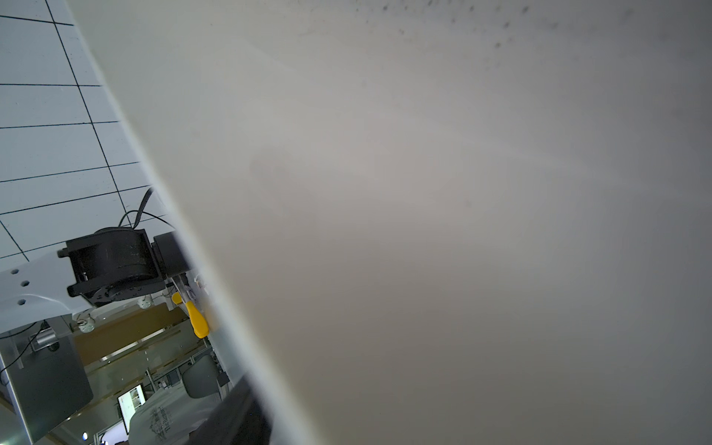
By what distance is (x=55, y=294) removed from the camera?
281 mm

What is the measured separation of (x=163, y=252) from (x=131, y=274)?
1.80 inches

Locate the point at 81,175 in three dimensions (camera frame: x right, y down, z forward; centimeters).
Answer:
(-53.5, -9.0, 50.0)

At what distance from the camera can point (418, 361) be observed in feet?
0.272

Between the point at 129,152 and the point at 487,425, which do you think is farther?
the point at 129,152

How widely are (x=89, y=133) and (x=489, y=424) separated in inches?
28.00

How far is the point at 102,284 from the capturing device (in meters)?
0.298

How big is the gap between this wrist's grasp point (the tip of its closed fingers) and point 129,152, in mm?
675

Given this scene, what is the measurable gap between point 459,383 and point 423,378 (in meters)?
0.012

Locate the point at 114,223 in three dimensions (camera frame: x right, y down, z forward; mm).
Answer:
(-540, 0, 579)

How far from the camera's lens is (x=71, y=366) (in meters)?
0.755

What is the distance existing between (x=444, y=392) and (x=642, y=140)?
2.90 inches

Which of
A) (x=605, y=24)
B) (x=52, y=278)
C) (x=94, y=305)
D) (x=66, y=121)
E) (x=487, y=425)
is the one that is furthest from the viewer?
(x=66, y=121)

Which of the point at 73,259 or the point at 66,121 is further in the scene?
the point at 66,121

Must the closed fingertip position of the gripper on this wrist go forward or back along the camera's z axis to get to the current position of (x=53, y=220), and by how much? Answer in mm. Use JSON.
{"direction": "forward", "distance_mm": 408}

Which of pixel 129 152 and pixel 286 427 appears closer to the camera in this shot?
pixel 286 427

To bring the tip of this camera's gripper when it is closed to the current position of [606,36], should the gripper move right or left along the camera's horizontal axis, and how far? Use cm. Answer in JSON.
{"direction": "right", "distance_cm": 5.4}

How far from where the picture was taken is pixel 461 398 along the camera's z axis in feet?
0.250

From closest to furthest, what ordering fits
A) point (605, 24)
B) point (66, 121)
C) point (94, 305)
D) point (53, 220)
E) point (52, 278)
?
point (605, 24) → point (52, 278) → point (94, 305) → point (66, 121) → point (53, 220)

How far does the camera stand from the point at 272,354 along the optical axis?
103 millimetres

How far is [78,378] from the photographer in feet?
2.534

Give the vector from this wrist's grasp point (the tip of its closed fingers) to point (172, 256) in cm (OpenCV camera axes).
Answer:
(-25.2, -0.6, 26.4)

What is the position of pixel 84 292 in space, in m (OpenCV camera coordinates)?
(-0.305, 0.076, 0.290)

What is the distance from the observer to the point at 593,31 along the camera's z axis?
5.4 cm

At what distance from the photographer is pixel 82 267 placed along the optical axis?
0.298 m

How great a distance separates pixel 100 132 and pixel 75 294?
36.6cm

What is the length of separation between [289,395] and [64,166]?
2.208 ft
